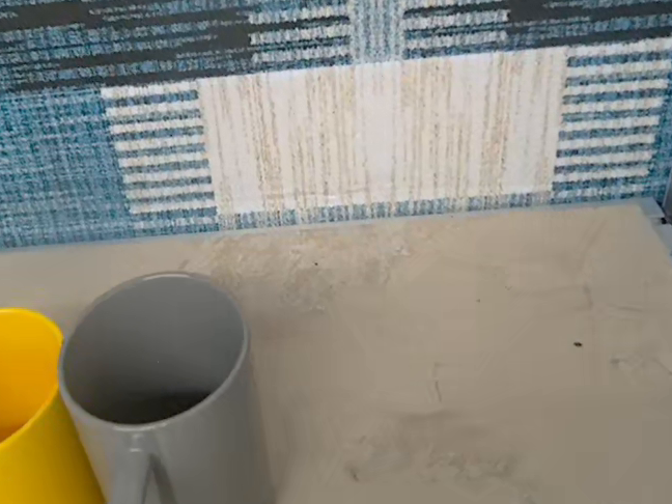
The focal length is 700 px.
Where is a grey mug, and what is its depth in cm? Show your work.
Position in the image: (176, 451)
Endpoints: (93, 468), (262, 423)
Size in the image = sqrt((262 - 93)^2 + (468 - 423)^2) = 175 px
True size: about 6.9 cm
Distance from the camera = focal length * true size / size in the image = 700 * 6.9 / 175 = 27.6 cm
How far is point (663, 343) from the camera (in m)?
0.401
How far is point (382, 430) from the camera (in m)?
0.377
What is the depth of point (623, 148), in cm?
50.8
